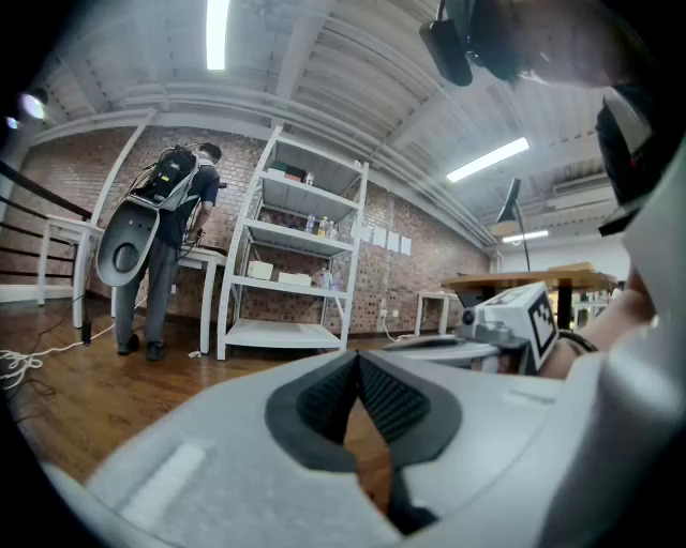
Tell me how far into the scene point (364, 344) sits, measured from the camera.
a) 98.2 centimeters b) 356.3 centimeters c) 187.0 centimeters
c) 187.0 centimeters

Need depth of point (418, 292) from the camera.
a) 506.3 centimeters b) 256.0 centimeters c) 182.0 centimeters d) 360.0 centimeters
b) 256.0 centimeters

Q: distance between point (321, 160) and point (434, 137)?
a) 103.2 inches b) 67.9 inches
b) 67.9 inches

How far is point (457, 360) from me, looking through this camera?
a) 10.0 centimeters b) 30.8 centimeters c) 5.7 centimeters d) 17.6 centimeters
a) 10.0 centimeters

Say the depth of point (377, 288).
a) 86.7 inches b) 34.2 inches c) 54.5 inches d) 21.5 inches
a) 86.7 inches

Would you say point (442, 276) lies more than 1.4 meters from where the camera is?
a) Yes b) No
a) Yes

